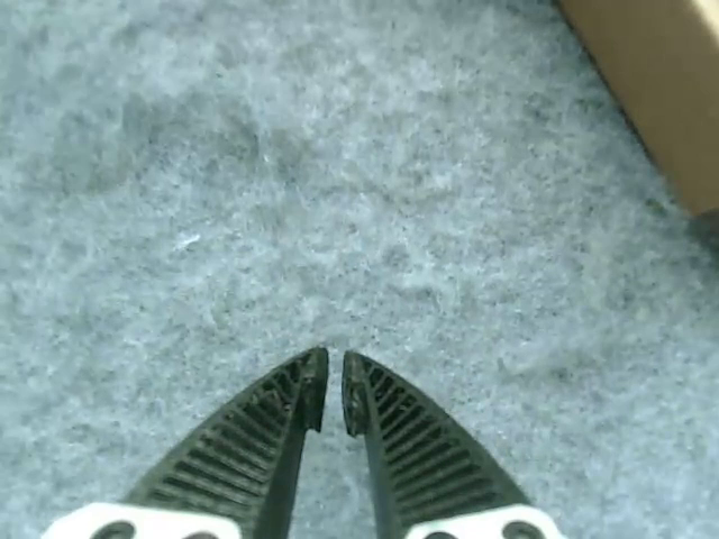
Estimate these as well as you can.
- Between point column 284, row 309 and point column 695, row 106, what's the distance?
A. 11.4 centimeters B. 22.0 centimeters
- A. 11.4 centimeters
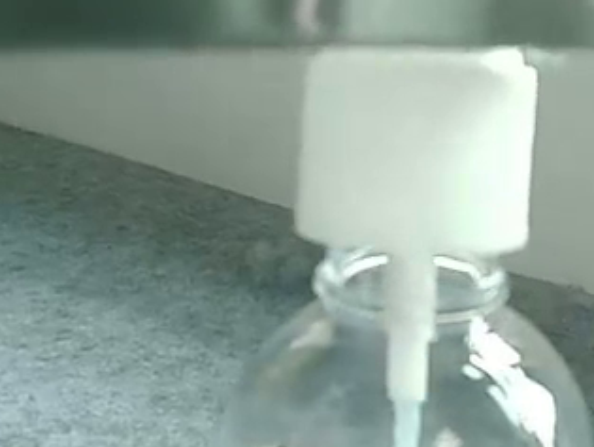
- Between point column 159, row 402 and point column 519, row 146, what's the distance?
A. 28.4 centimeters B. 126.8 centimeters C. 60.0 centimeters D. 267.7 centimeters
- A. 28.4 centimeters
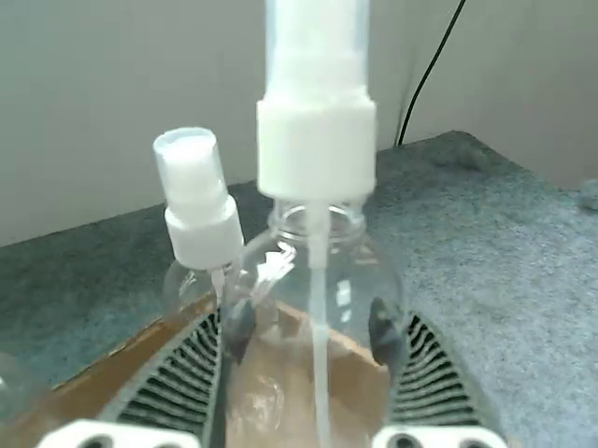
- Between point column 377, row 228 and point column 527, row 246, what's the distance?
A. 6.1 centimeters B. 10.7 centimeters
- B. 10.7 centimeters
